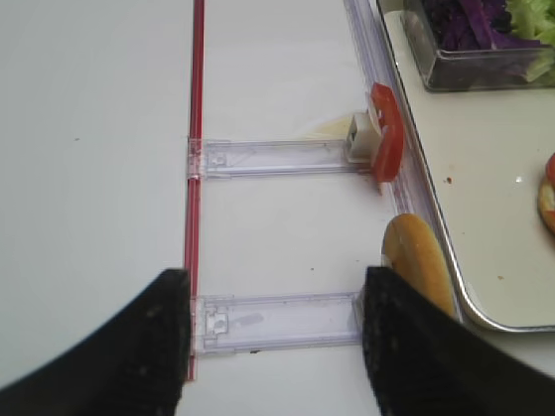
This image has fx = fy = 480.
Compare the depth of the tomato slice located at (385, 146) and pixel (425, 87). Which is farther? It would be pixel (425, 87).
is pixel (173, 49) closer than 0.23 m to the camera no
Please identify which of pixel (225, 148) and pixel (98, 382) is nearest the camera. Pixel (98, 382).
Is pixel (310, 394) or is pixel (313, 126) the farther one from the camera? Pixel (313, 126) is further.
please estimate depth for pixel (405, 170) Estimated at 0.404 m.
